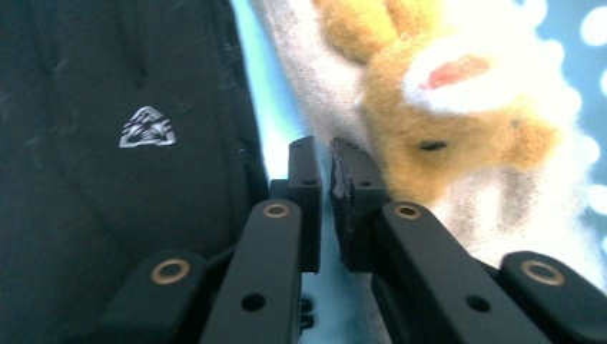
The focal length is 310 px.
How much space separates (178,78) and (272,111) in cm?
4.0

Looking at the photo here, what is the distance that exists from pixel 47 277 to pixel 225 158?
0.059m

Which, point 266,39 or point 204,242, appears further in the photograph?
point 266,39

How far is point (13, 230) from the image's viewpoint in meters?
0.090

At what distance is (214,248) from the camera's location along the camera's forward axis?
92 millimetres

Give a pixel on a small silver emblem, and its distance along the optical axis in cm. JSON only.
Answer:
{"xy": [146, 128], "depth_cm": 9.3}

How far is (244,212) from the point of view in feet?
0.321

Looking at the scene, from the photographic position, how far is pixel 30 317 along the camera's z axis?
0.086m

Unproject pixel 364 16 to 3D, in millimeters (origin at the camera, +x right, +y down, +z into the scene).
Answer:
(18, -46, 92)

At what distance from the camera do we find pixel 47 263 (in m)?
0.087

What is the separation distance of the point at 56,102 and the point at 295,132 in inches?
3.08

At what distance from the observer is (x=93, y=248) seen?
8.6 centimetres

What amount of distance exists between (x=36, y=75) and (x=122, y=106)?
1.07 inches

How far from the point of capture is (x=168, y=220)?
0.090m

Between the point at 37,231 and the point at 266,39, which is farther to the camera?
the point at 266,39

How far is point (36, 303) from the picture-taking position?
8.7 centimetres

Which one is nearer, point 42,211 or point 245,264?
point 245,264

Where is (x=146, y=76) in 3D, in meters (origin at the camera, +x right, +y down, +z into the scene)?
(-0.049, -0.030, 0.096)
